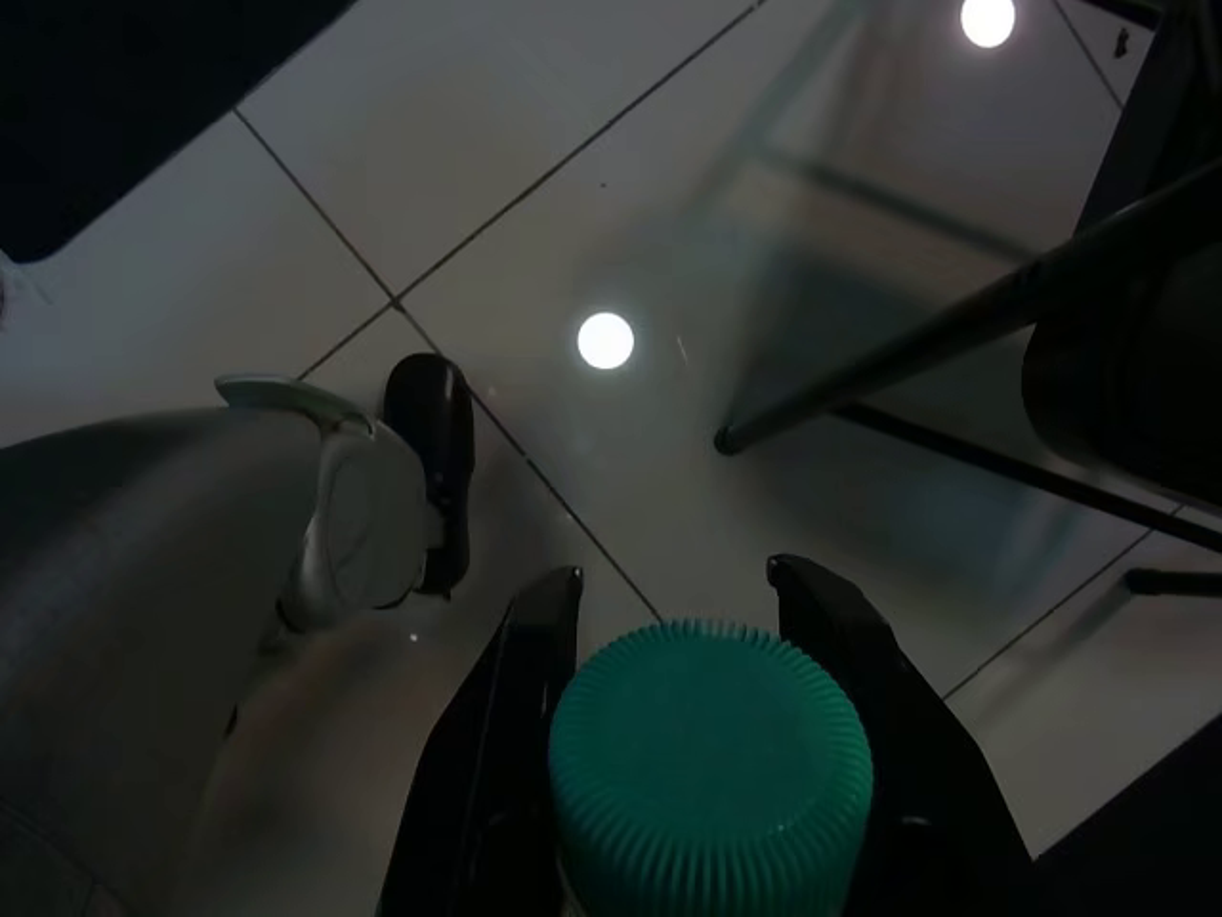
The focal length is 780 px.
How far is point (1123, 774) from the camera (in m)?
0.685
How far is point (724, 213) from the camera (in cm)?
63.4
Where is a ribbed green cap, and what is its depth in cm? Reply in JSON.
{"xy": [711, 753], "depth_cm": 6.7}
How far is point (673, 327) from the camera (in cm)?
64.1
